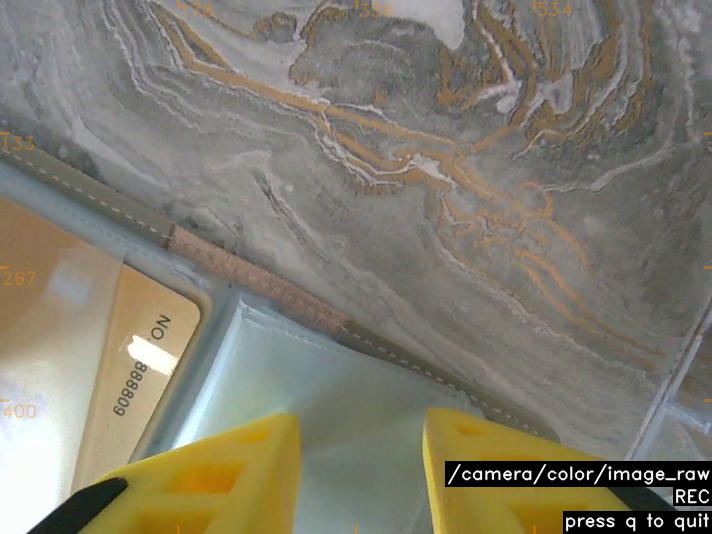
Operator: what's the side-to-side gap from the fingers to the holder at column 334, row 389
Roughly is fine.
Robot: 6mm left.
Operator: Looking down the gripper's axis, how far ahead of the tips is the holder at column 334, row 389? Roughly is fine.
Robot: Around 7mm.
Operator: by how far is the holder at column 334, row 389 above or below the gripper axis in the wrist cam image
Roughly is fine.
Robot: 5mm up.
